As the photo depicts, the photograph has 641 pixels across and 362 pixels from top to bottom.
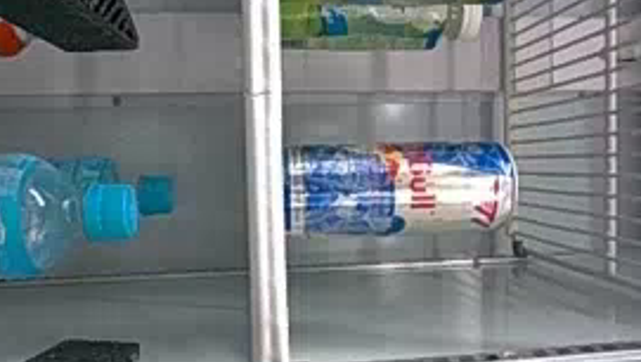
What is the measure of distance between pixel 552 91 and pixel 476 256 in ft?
0.681

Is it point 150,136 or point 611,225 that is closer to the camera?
point 611,225

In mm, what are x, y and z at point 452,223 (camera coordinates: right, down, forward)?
(73, 23, 281)

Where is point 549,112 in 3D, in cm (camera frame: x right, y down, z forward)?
(26.3, -7.9, 58.6)

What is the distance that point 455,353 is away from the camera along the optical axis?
28.5cm

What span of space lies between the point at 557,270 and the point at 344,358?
0.312 meters

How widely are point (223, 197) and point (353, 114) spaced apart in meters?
0.171

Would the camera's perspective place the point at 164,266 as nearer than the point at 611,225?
No

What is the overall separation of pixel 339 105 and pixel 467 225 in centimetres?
31.9

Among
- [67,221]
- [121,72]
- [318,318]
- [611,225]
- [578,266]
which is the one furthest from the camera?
[121,72]

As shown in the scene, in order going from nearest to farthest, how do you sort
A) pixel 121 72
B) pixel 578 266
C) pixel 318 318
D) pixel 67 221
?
pixel 67 221 → pixel 318 318 → pixel 578 266 → pixel 121 72

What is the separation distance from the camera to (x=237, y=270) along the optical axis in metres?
0.533

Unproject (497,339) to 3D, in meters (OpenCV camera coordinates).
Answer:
(0.106, 0.095, 0.304)

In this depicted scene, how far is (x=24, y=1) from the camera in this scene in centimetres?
14.2

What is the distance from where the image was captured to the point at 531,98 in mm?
578

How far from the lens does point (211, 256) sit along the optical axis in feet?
1.826

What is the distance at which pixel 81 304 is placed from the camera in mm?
434

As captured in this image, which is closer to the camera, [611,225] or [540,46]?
[611,225]

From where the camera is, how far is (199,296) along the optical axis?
0.444 meters

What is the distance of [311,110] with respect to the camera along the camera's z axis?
0.573 m

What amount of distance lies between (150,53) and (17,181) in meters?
0.320

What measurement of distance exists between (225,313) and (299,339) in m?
0.093

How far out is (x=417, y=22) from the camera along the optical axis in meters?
0.407
